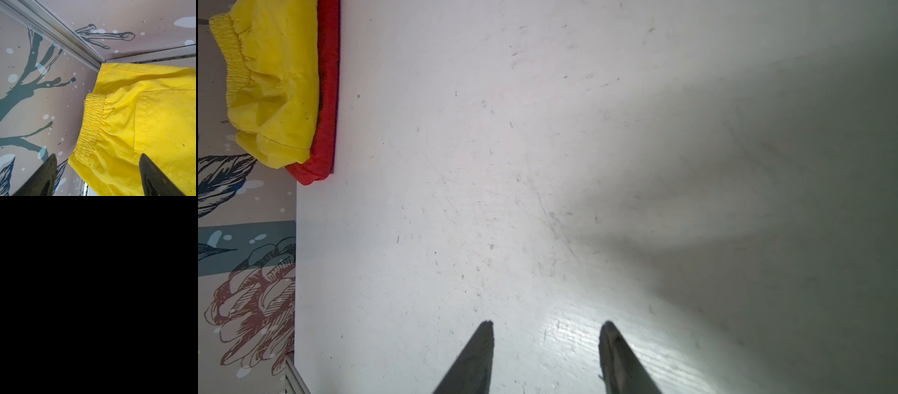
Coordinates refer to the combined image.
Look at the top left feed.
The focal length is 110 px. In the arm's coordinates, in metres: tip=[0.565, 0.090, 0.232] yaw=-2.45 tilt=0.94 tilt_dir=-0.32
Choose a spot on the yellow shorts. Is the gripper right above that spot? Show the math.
Yellow shorts: at (169, 119)
Where the gripper would land: (144, 142)
Gap right in the image ≈ 0.053 m
Gap up in the image ≈ 0.040 m
Image right, in the arm's axes = (cos(yaw), sin(yaw)) = (cos(-2.45), sin(-2.45)) = (-0.770, -0.638)
Image up, in the arm's axes = (-sin(yaw), cos(yaw)) = (0.638, -0.770)
Move = gap right × image right + gap up × image up = 0.053 × (-0.770, -0.638) + 0.040 × (0.638, -0.770) = (-0.015, -0.065) m
Target = tip + move = (0.565, 0.090) + (-0.015, -0.065) = (0.550, 0.025) m
Distance to move = √((-0.015)² + (-0.065)²) = 0.067 m
Lined up (within 0.02 m)? 0.067 ≥ 0.02, so no
